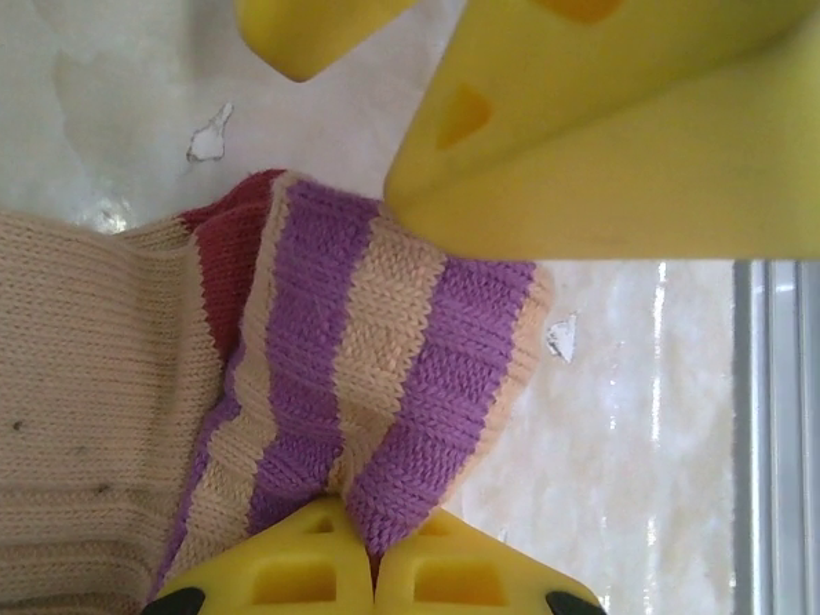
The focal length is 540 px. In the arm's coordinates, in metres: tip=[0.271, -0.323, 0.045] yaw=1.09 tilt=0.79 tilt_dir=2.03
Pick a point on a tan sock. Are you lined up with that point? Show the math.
Tan sock: pixel (86, 344)
Spot straight below the gripper: (303, 508)
Offset right in the image ≈ -0.046 m
Offset up in the image ≈ 0.031 m
Image right, in the arm's axes = (cos(yaw), sin(yaw)) = (cos(1.09), sin(1.09)) = (0.462, 0.887)
Image up, in the arm's axes = (-sin(yaw), cos(yaw)) = (-0.887, 0.462)
Move = offset right · image right + offset up · image up = -0.046 · (0.462, 0.887) + 0.031 · (-0.887, 0.462) = (-0.049, -0.026) m
Target = tip + move = (0.271, -0.323) + (-0.049, -0.026) = (0.222, -0.349) m
Distance to move = √((-0.049)² + (-0.026)²) = 0.055 m
Lined up (within 0.02 m)? 0.055 ≥ 0.02, so no
